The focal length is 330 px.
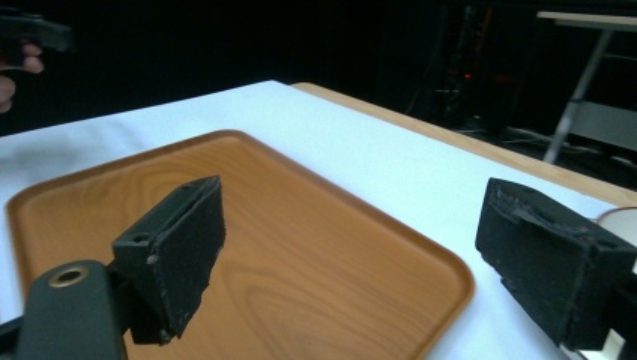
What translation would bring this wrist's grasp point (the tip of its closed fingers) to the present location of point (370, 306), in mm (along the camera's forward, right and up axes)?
(125, 29, -86)

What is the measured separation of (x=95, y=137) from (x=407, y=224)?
45.0cm

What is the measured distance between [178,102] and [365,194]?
424 mm

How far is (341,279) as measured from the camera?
258 millimetres

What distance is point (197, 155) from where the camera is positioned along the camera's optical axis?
0.43 meters

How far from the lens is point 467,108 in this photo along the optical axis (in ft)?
6.79

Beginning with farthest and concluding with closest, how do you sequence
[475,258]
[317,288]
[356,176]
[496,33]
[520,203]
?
[496,33], [356,176], [475,258], [317,288], [520,203]

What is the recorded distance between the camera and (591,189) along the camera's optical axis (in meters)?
0.42

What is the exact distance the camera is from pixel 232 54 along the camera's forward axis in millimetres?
1212

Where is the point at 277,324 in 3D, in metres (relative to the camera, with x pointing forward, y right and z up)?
(0.224, -0.028, -0.100)

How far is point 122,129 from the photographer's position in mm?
493

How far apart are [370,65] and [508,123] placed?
2.422 feet

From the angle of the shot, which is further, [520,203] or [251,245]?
[251,245]

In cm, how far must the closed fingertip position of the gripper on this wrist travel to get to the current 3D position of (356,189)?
26.2

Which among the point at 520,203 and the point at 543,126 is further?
the point at 543,126

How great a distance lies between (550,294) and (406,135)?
449 millimetres

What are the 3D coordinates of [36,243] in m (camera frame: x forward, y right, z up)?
(0.285, -0.247, -0.057)

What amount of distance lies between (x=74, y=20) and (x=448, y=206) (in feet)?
3.17

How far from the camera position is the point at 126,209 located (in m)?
0.33

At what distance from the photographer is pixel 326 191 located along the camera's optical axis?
35.9cm

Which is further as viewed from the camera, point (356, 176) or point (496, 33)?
point (496, 33)

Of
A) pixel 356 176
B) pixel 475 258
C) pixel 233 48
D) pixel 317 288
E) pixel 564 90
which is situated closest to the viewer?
pixel 317 288

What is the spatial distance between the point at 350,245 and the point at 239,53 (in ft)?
3.73

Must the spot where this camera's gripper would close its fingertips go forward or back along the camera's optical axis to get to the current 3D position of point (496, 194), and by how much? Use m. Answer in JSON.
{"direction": "back", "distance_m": 0.028}

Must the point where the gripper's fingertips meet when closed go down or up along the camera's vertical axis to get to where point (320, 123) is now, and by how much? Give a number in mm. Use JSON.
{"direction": "up", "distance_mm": 97}

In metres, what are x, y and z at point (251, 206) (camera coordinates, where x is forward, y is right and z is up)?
(0.336, -0.068, -0.027)

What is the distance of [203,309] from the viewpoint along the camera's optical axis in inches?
9.15
